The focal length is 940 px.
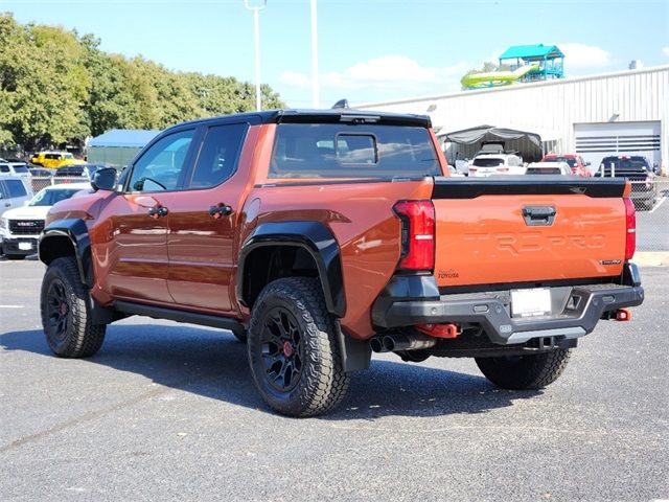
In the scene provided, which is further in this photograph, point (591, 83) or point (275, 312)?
point (591, 83)

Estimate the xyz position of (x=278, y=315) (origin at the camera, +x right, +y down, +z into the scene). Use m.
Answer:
(-0.36, 0.42, 6.13)

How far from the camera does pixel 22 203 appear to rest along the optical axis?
23922 mm

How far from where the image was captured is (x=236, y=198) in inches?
258

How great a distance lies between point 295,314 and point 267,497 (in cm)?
160

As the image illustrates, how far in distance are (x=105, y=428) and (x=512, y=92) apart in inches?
1915

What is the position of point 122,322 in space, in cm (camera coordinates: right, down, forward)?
(-247, 84, 1102)

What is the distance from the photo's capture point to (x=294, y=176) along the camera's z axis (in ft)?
21.9

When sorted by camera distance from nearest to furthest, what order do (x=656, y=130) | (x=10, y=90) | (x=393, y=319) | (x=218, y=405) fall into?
(x=393, y=319) < (x=218, y=405) < (x=656, y=130) < (x=10, y=90)

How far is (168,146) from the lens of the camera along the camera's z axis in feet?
25.2

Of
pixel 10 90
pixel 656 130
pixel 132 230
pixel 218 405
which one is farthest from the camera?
pixel 10 90

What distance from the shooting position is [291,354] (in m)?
6.08

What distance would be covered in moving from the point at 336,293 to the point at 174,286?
199 centimetres

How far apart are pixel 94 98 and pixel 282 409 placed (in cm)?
7710

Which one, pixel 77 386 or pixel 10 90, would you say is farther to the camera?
pixel 10 90

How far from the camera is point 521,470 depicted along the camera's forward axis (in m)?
4.82

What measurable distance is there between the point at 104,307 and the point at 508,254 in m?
4.10

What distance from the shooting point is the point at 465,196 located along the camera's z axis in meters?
5.33

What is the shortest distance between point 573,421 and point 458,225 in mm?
1541

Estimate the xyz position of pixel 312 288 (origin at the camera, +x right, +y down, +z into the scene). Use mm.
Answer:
(-142, 234, 5957)

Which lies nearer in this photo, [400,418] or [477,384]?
[400,418]

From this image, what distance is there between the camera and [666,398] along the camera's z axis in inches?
255

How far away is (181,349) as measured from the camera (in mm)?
9039
